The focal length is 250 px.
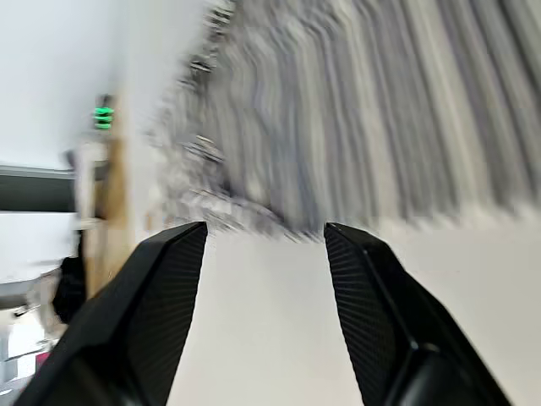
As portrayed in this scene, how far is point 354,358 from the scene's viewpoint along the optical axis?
2.89 inches

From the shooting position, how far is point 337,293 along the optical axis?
86 millimetres

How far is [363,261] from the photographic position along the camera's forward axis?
0.215 ft

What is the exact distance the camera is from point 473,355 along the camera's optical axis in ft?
0.173

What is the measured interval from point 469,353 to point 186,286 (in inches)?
2.90

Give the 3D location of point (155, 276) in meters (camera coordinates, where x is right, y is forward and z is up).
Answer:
(-0.028, 0.061, -0.014)

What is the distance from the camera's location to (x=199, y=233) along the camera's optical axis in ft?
0.310

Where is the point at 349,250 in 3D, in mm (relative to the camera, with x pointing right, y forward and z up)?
(22, 73, -10)

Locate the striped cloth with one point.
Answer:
(363,111)

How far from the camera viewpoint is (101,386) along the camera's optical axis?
5.0cm

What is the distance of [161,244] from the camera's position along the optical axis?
69 millimetres

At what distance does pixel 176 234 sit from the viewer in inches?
3.11
